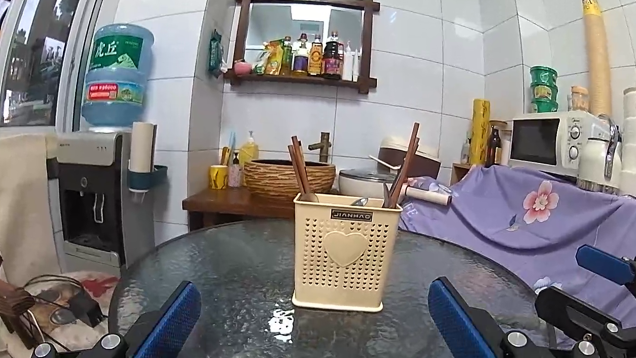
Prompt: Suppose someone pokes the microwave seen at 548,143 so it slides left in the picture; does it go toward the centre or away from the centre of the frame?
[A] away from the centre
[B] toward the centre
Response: B

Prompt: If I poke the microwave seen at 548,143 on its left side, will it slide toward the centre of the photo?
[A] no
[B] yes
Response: A

